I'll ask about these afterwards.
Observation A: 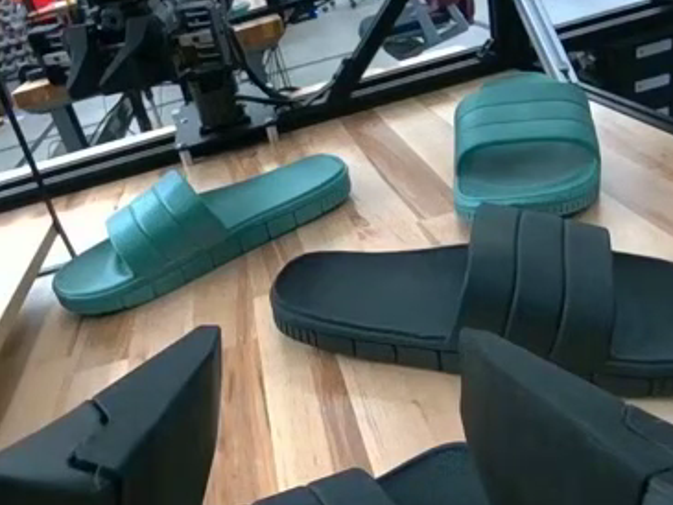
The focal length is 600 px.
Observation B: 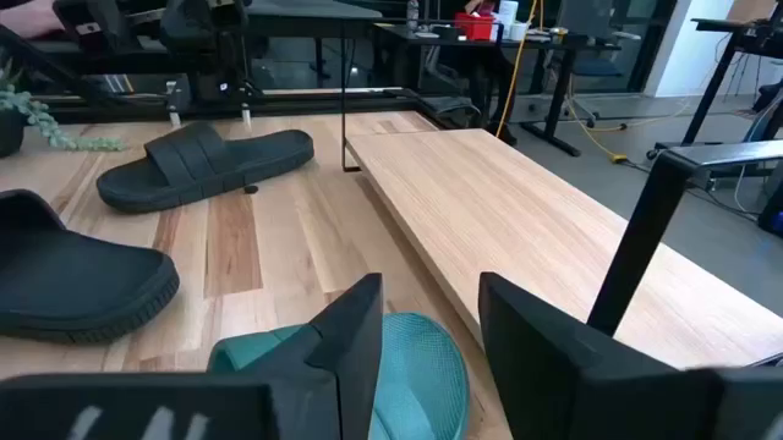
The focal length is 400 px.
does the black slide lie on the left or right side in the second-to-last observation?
right
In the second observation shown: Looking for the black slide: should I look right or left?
left
